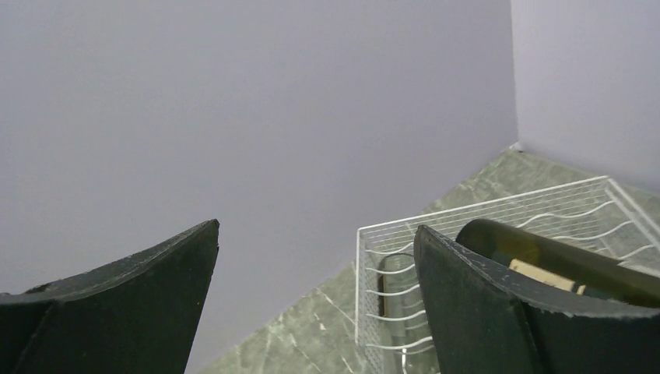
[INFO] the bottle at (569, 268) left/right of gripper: right
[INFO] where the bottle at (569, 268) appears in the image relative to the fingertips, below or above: below
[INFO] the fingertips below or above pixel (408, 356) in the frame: above
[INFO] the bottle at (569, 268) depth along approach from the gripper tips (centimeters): 4
